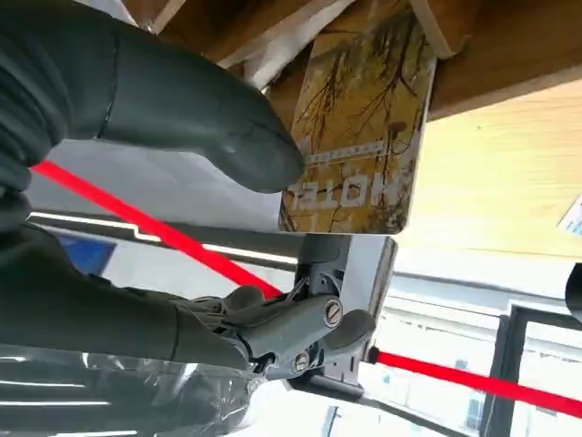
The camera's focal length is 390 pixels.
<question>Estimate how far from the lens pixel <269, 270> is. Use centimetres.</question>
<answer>374.9 centimetres.</answer>
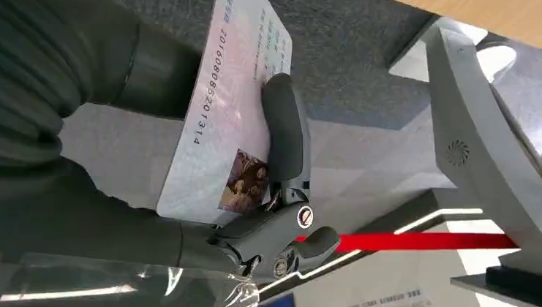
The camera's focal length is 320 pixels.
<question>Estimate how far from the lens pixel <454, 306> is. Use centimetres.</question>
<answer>263.1 centimetres.</answer>
